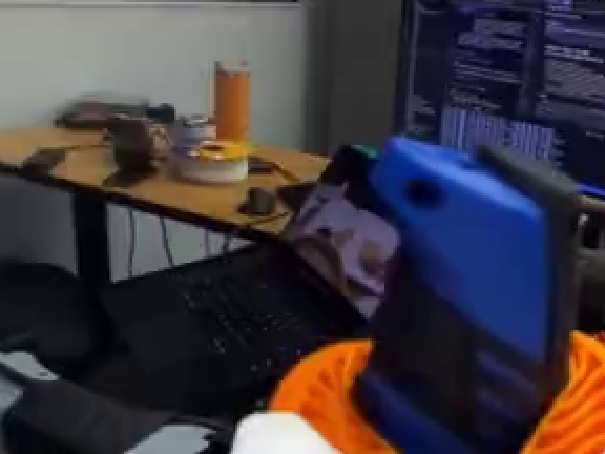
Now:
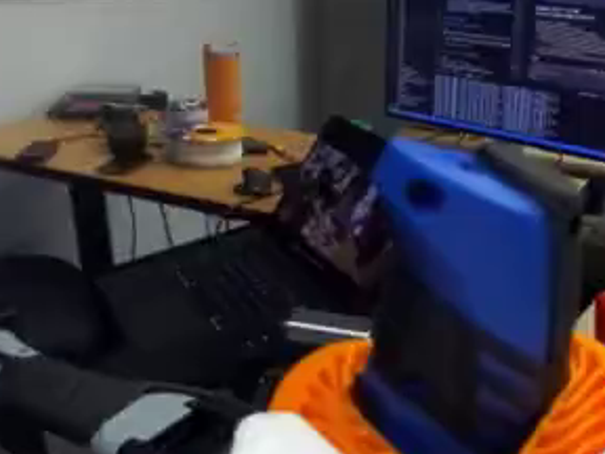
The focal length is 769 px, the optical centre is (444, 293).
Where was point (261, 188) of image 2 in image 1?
[266, 208]
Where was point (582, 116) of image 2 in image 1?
[588, 156]
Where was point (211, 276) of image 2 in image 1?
[215, 297]
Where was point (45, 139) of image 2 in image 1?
[51, 147]
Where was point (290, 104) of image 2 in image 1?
[298, 126]
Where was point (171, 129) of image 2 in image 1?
[178, 144]
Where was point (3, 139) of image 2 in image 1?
[9, 145]
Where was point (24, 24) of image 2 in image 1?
[37, 32]
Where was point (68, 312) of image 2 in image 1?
[64, 321]
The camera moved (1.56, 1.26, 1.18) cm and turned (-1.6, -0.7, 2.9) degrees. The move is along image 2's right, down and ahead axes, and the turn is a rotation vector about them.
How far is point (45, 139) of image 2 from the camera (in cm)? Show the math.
Match in image 1: (51, 147)
Lens distortion: small
Corrected for the turn = (51, 147) rotated by (1.6, 0.7, -2.9) degrees = (53, 145)
Shift in x = 53 - 45 = 8 px, too small to triangulate
Depth by eye ≈ 190.2 cm
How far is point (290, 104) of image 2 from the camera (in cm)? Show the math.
Match in image 1: (298, 126)
Lens distortion: small
Corrected for the turn = (298, 126) rotated by (1.6, 0.7, -2.9) degrees = (298, 111)
Shift in x = 298 - 290 = 8 px, too small to triangulate
Depth by eye ≈ 326.4 cm
